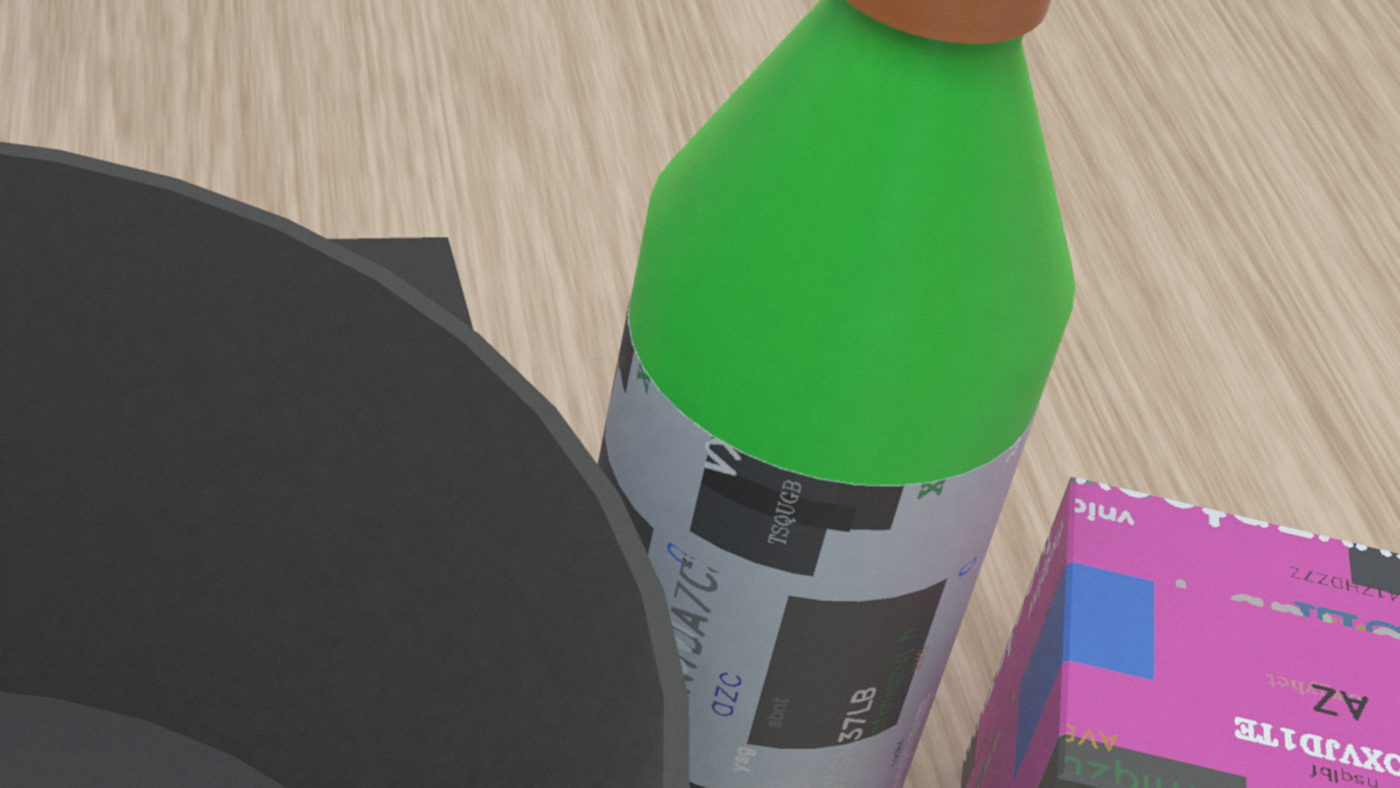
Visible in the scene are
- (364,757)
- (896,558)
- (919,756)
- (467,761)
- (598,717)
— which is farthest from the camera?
(919,756)

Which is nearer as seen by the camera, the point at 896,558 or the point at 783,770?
the point at 896,558

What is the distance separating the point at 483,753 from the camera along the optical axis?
0.34 metres

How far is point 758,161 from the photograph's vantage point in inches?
11.69

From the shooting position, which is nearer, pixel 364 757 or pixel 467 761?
pixel 467 761

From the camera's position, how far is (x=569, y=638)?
303mm

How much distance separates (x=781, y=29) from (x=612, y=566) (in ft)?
1.14

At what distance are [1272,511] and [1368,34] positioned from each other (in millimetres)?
228

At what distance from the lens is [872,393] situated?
0.30m

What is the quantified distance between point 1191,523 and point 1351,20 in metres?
0.35

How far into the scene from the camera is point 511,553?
1.029 ft

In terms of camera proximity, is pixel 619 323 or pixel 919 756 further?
pixel 619 323

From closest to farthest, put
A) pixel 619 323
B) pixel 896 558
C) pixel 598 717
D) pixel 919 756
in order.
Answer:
pixel 598 717 → pixel 896 558 → pixel 919 756 → pixel 619 323

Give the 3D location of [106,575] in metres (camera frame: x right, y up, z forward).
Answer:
(-0.097, -0.030, 0.370)

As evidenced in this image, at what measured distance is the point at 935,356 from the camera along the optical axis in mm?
296

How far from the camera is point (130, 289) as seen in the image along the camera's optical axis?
333 millimetres

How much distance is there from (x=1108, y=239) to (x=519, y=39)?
15.8 cm

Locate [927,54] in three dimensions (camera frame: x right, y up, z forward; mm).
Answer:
(28, 43, 284)

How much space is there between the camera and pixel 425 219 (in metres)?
0.52

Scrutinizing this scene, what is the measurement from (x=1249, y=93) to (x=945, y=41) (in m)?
0.37

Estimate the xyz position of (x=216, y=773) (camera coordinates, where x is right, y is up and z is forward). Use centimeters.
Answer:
(-8.2, -6.4, 38.3)

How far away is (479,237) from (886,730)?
204 millimetres

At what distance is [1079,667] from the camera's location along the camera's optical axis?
33.9 centimetres
